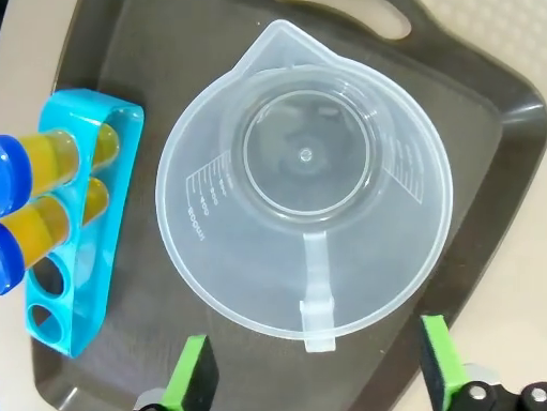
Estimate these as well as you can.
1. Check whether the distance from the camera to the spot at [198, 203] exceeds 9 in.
no
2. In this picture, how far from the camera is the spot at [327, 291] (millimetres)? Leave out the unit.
158
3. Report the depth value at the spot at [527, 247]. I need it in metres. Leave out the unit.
0.236
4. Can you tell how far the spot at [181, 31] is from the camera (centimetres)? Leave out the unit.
21.3
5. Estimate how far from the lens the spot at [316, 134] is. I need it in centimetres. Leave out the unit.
21.8
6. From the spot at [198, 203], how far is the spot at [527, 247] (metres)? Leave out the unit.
0.229
